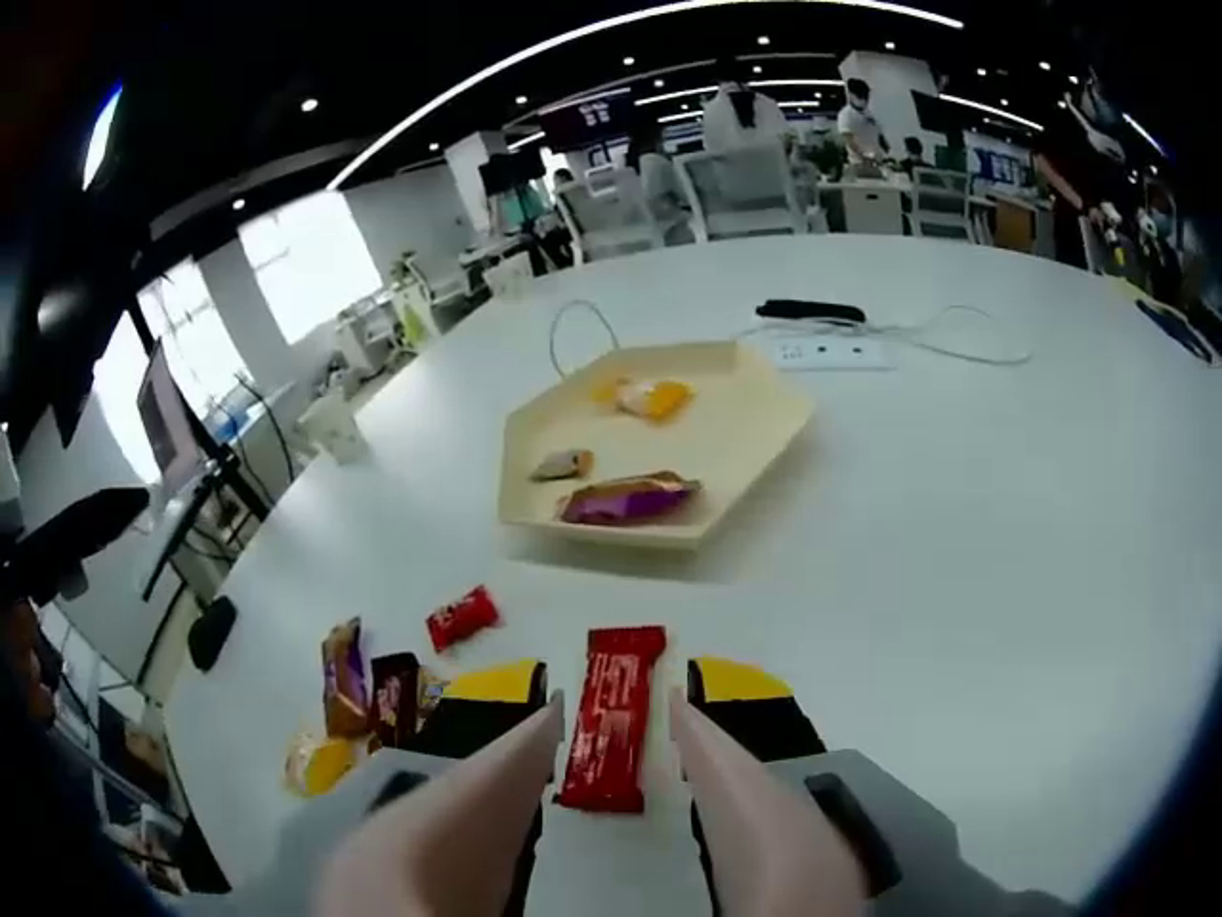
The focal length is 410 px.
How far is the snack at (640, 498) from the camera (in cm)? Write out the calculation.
Real size ≈ 7.7 cm
Edge pixels: (557, 513), (698, 488)
Apparent size = sqrt((698 - 557)^2 + (513 - 488)^2) = 143 px
Depth = focal length * real size / apparent size = 410 * 7.7 / 143 = 22.1 cm
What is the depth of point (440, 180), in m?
4.466
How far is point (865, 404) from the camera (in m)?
0.250
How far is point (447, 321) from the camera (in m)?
3.315
